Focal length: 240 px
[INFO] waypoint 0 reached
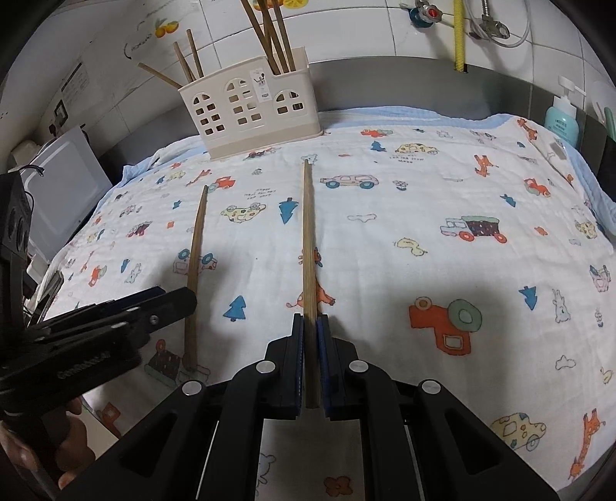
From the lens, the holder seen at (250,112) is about 28.4 centimetres away.
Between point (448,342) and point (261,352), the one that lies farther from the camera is point (261,352).
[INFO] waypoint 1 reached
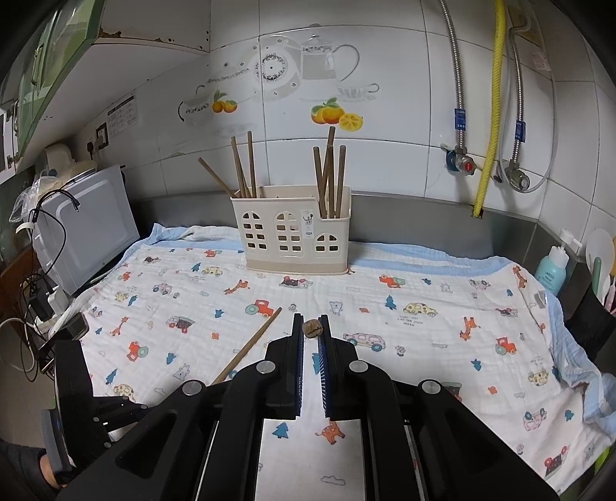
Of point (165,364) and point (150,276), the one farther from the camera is point (150,276).
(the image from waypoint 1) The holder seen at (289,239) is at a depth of 38.9 centimetres.
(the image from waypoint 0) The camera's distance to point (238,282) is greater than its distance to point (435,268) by 2.8 centimetres.
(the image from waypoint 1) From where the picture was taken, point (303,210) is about 35.4 centimetres away.
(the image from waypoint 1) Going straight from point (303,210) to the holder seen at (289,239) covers 5.9 centimetres.
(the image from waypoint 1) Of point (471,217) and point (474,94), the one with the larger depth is point (471,217).
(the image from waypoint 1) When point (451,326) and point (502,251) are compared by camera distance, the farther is point (502,251).
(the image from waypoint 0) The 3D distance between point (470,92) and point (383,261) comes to 42.6 centimetres.
